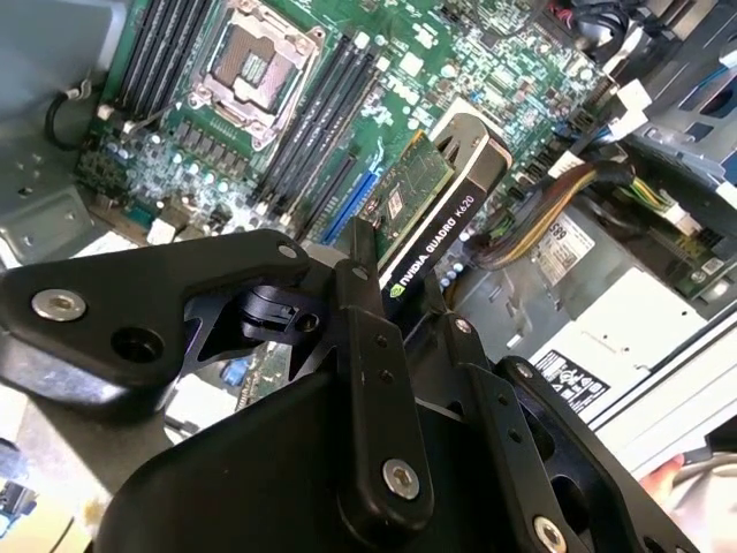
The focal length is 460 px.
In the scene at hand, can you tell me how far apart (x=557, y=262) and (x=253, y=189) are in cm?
24.1

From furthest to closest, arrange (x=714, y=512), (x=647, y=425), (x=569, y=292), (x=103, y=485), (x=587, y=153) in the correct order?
(x=714, y=512), (x=647, y=425), (x=587, y=153), (x=569, y=292), (x=103, y=485)

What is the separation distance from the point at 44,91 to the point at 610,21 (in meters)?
0.380

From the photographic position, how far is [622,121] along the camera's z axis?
29.1 cm

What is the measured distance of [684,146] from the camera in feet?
0.838

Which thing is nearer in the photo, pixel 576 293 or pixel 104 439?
pixel 104 439

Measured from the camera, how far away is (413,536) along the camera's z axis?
60 mm

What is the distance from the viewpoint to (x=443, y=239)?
0.440ft

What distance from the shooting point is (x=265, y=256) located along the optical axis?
0.337 feet

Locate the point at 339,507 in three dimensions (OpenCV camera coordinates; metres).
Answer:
(-0.004, 0.033, 0.064)

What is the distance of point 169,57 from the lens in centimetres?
33.2

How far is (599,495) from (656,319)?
210 millimetres

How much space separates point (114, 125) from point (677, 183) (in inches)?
16.59

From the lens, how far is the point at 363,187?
14.51 inches

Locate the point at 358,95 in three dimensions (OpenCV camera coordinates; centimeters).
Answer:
(-0.6, -13.5, 34.1)

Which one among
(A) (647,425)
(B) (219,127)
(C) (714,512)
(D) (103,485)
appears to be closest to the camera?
(D) (103,485)

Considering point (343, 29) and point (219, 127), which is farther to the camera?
point (219, 127)

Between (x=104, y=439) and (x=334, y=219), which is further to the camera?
(x=334, y=219)

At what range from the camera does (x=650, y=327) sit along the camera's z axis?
0.260 meters

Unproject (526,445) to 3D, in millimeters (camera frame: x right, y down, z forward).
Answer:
(29, 30, 81)

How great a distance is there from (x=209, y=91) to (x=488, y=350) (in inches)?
11.02

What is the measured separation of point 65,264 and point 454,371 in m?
0.079

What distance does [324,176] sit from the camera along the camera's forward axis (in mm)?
371
